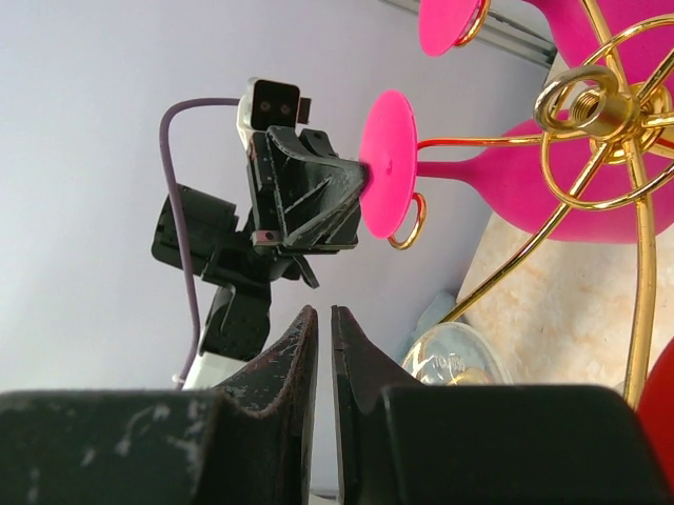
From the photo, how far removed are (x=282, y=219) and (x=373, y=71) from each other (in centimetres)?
46.4

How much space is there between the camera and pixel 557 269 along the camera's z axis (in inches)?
21.39

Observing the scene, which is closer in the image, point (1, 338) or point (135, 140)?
point (135, 140)

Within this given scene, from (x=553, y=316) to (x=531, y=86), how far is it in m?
0.411

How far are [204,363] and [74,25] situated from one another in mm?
514

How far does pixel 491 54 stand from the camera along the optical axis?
676mm

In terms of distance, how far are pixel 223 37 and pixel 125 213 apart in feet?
1.030

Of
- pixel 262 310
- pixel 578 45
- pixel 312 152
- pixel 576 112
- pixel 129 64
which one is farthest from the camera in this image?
pixel 129 64

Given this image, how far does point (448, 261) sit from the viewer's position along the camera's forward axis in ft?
2.632

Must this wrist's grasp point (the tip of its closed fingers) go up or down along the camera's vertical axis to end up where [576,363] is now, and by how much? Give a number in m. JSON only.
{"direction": "down", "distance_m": 0.108}

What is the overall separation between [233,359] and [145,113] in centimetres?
43.1

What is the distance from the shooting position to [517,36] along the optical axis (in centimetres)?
65.1

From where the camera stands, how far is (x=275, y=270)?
0.381 meters

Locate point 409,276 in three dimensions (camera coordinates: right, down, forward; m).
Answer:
(0.140, 0.039, 0.800)

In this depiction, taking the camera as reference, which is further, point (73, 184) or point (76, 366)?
point (76, 366)

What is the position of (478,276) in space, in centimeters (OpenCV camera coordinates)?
(24.3, 3.5, 70.5)

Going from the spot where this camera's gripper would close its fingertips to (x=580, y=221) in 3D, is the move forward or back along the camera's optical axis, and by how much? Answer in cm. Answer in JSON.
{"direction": "forward", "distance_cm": 6.5}

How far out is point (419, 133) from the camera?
705 mm

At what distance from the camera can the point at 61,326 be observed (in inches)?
28.14

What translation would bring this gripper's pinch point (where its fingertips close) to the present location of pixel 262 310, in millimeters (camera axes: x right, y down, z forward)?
(-65, 31, 234)

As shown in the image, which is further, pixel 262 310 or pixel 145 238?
pixel 145 238

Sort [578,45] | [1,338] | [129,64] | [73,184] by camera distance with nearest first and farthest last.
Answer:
1. [578,45]
2. [129,64]
3. [73,184]
4. [1,338]

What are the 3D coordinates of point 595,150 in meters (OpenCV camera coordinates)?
(0.083, -0.034, 0.132)

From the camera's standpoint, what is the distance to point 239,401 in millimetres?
68

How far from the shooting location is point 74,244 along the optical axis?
0.669 metres

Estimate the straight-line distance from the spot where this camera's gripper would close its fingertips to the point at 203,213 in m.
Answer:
0.250

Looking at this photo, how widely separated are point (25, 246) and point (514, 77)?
854 millimetres
